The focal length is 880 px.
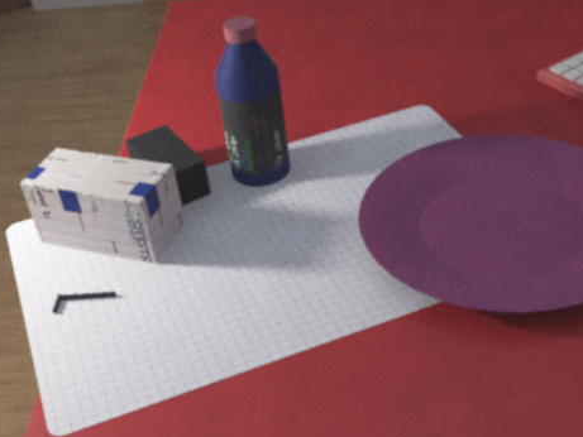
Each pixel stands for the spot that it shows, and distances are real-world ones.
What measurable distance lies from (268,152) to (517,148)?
24.7cm

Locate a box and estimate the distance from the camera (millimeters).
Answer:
[175, 154], 883 millimeters

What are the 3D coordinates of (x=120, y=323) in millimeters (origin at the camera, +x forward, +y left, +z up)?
(753, 145, -90)

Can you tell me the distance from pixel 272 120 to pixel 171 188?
0.12 meters

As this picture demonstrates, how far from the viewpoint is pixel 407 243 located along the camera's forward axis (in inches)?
30.92

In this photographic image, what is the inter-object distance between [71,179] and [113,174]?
3.8 centimetres

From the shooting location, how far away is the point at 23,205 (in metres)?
2.02

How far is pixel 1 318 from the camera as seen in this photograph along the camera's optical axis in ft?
5.63

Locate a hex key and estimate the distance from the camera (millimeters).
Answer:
(81, 297), 781 millimeters

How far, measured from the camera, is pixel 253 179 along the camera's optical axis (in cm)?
89.0

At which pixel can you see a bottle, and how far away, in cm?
[252, 107], 84.0 cm

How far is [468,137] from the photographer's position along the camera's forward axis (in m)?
0.89

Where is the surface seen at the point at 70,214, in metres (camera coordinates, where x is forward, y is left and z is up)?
(0.815, 0.203, 0.004)

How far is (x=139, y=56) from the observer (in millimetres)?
2576

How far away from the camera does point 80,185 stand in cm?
80.1

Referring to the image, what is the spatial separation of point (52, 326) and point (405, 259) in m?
0.31

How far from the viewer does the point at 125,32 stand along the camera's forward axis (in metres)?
2.72
